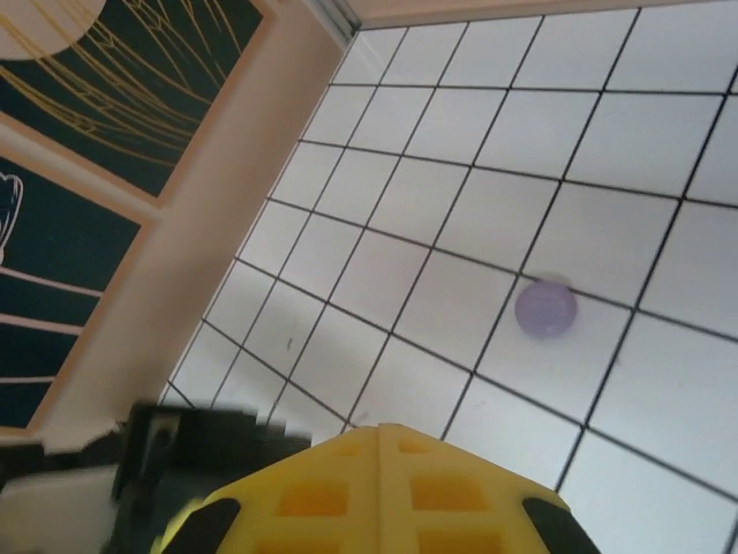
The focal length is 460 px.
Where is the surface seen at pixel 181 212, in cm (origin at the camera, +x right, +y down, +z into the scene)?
(-27.1, -10.0, 65.9)

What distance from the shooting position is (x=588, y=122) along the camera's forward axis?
43.8 cm

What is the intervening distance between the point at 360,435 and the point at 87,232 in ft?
2.030

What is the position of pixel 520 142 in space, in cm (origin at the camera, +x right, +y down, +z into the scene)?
(15.7, -14.4, 47.0)

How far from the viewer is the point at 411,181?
21.03 inches

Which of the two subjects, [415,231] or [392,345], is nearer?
[392,345]

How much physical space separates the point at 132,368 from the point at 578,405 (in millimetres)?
606

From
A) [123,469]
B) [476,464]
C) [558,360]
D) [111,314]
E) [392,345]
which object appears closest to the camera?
[476,464]

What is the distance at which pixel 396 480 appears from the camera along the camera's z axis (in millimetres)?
68

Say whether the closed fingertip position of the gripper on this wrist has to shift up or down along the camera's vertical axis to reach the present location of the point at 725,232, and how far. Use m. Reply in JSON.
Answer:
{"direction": "up", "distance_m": 0.072}

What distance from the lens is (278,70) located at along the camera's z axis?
0.701m

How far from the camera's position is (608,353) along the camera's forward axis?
1.167 ft

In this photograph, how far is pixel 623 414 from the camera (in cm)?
33.6

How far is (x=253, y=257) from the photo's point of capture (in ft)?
2.112

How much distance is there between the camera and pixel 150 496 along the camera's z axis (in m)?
0.136

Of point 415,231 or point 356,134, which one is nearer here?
point 415,231

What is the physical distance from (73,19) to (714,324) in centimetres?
69.2

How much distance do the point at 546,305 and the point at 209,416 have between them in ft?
0.974

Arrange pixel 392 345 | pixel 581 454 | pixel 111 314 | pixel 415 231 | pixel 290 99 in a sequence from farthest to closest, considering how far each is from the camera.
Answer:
pixel 290 99
pixel 111 314
pixel 415 231
pixel 392 345
pixel 581 454

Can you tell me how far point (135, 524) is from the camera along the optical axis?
134 millimetres

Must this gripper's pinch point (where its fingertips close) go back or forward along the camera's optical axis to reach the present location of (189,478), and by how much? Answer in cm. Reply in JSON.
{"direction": "forward", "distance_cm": 3.8}

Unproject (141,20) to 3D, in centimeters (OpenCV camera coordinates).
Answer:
(-28.0, -32.2, 55.5)

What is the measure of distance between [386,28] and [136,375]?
63.7 cm

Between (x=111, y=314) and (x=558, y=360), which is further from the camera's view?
(x=111, y=314)

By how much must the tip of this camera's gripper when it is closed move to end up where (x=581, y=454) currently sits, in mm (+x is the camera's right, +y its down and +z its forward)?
(159, 96, 248)

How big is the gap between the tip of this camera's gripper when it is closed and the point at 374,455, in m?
0.018

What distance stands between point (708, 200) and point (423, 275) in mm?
250
